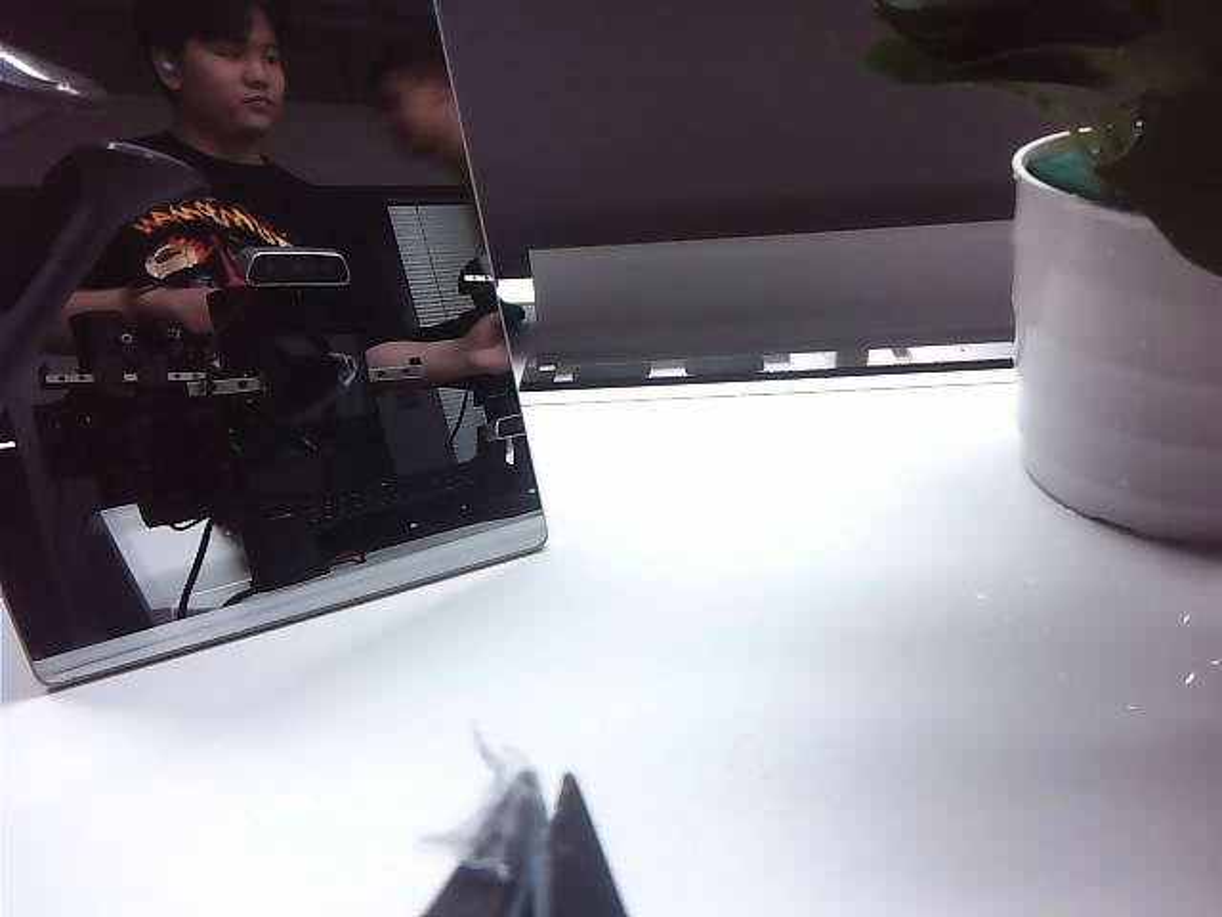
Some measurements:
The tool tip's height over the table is 5.4 in.
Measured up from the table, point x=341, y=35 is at 7.7 in.
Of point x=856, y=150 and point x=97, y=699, point x=856, y=150 is higher.
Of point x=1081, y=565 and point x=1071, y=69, point x=1071, y=69 is higher.
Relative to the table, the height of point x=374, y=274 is 4.7 in.
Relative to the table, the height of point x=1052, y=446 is 1.1 in.
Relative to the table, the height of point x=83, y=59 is 7.7 in.
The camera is 8.5 in above the table.
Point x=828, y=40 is 6.4 in above the table.
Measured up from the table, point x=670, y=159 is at 4.1 in.
